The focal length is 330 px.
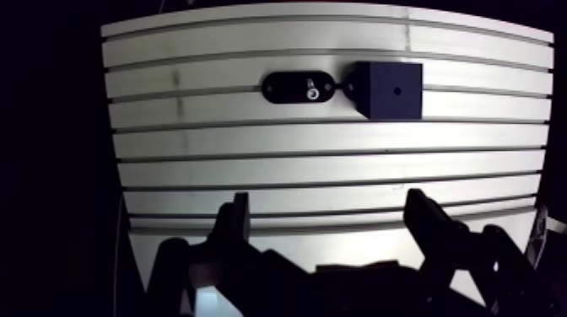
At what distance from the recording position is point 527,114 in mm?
449

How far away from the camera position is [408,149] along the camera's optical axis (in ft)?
1.580

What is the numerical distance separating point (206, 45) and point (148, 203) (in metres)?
0.276

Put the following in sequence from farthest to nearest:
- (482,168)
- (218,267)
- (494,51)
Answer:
(482,168)
(494,51)
(218,267)

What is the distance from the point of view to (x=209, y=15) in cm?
42.7

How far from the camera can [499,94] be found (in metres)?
0.447

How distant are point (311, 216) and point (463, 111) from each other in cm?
30.6

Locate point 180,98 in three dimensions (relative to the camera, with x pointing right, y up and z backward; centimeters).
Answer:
(-13.6, 9.5, -46.4)

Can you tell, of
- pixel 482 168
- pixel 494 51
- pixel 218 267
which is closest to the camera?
pixel 218 267

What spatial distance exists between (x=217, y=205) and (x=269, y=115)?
0.166 m

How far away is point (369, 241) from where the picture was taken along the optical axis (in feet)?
1.698

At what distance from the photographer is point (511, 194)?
496 millimetres

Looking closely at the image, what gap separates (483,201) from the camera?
1.657 feet

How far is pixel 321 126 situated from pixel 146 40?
29.3 centimetres

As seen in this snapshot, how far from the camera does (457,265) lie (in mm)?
95

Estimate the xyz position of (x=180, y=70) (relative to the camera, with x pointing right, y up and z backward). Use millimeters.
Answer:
(-134, 135, -451)

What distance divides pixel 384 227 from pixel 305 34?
33.3 centimetres

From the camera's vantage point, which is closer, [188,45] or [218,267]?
[218,267]

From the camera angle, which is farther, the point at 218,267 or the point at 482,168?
the point at 482,168

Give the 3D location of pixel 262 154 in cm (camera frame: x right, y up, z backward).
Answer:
(-1.3, 1.1, -49.1)

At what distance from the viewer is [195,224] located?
1.727 feet

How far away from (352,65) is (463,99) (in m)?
0.198

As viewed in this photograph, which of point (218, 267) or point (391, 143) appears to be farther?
point (391, 143)
